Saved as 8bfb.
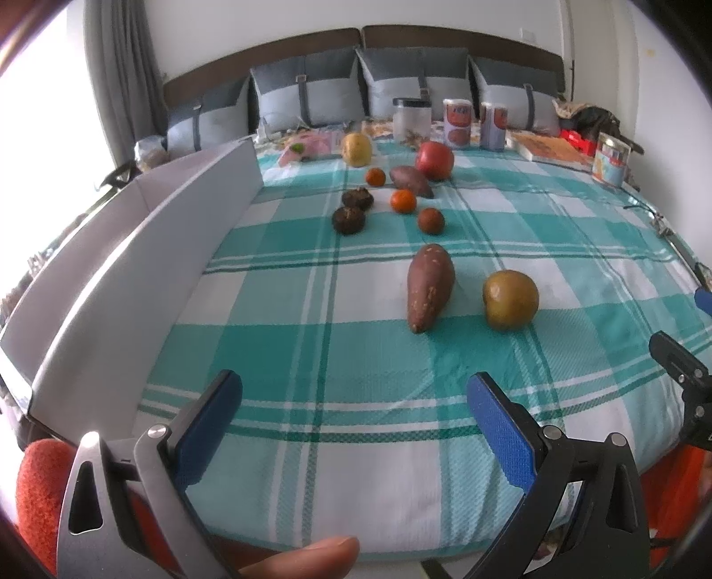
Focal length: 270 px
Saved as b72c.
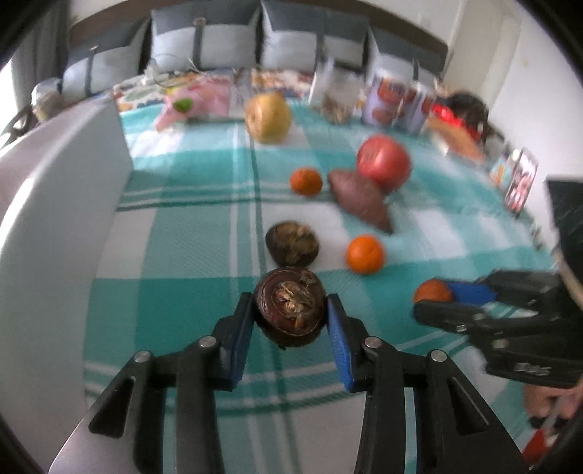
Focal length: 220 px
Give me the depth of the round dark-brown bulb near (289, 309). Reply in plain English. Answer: That's 0.111 m.
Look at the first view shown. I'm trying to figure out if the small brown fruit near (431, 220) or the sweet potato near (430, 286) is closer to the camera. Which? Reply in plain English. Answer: The sweet potato is nearer.
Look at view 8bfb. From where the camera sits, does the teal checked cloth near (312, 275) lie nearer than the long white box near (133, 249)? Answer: no
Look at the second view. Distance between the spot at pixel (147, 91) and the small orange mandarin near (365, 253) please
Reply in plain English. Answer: Straight line: 0.936 m.
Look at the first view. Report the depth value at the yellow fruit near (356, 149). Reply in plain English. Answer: I'd say 0.443 m.
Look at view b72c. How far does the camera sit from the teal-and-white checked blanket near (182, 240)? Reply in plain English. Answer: Maybe 0.173 m.
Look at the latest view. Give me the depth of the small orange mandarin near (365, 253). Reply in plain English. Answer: Its depth is about 0.166 m.
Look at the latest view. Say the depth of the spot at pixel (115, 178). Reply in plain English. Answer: Around 0.175 m.
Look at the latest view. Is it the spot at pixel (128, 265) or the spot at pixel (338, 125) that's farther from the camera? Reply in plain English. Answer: I'd go with the spot at pixel (338, 125).
